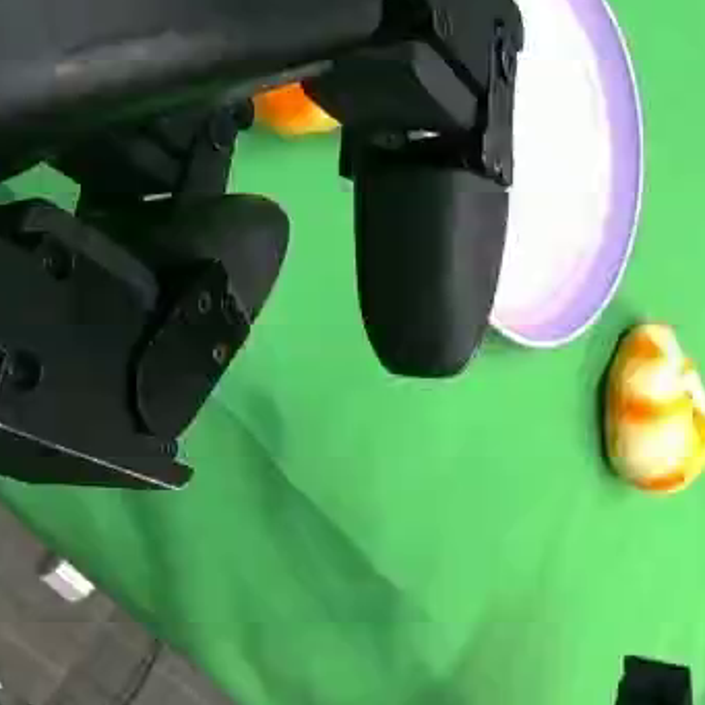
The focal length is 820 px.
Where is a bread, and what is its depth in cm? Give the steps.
Pixel: (658, 410)
Edge pixels: (659, 323), (659, 493)
Size in the image = 493 − 323 = 170 px
Real size ≈ 10.2 cm
Distance from the camera = focal length × real size ÷ size in the image = 820 × 10.2 ÷ 170 = 49.2 cm
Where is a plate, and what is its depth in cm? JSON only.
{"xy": [575, 156], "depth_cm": 45.5}
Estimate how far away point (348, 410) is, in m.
0.327
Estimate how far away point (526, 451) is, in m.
0.427
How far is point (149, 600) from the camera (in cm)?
27.2
